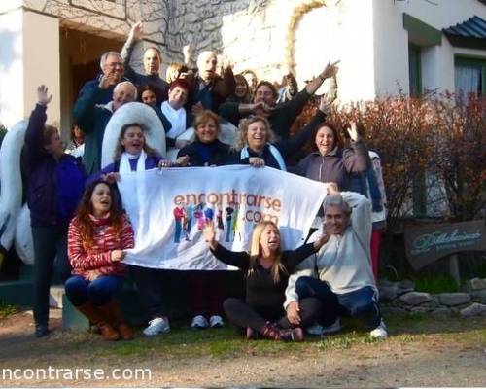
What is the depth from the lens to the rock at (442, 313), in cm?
725.0
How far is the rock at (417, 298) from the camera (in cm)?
727.0
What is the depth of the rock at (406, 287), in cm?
737.9
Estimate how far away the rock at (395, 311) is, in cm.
730.9
